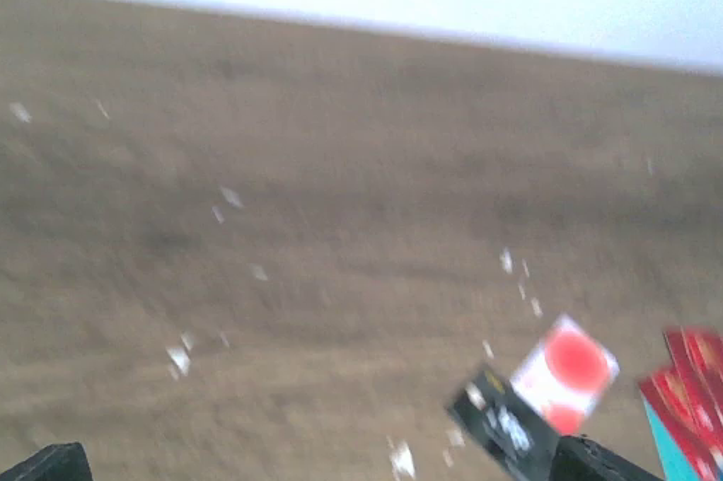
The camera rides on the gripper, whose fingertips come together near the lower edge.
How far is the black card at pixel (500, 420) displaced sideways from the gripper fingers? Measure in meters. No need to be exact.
right: 0.13 meters
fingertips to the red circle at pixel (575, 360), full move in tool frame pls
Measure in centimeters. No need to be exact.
right: 20 centimeters, down: 17 centimeters, forward: 29 centimeters
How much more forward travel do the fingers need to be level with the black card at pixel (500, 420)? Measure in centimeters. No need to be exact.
~24 centimeters
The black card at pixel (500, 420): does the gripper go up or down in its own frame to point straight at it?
down
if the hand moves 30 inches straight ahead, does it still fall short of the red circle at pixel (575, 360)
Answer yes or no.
no
